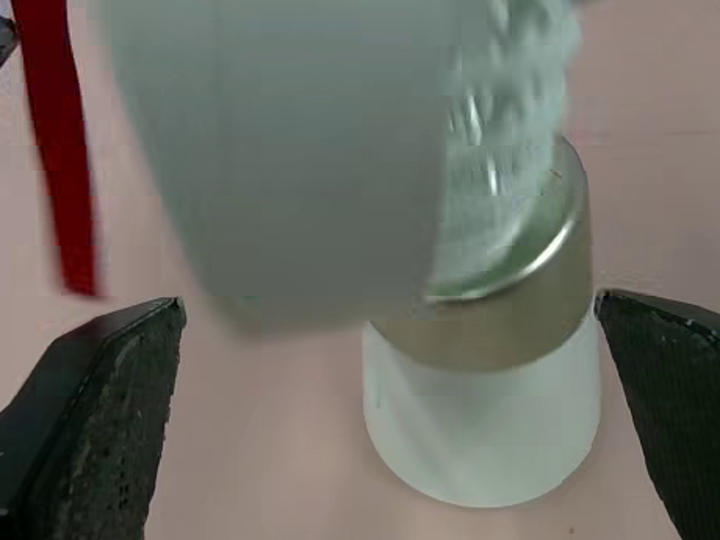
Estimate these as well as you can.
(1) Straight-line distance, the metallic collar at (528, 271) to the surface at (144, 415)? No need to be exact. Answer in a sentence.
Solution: A string stretched from the metallic collar at (528, 271) to the surface at (144, 415) would measure 8 cm.
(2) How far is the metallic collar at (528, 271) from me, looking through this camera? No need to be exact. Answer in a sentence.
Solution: Measured from the camera, the metallic collar at (528, 271) is 13 cm away.
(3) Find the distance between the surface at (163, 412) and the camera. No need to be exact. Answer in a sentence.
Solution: The surface at (163, 412) sits 9 cm from the camera.
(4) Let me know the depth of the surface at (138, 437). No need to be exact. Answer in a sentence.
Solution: The depth of the surface at (138, 437) is 8 cm.
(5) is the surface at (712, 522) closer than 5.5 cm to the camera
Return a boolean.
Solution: false
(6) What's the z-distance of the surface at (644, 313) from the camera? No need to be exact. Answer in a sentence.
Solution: The distance from the camera to the surface at (644, 313) is 9 cm.
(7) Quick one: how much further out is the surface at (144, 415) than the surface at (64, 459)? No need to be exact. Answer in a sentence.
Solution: The front-to-back separation from the surface at (64, 459) back to the surface at (144, 415) is 2 cm.
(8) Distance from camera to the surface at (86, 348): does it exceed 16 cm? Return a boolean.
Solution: false
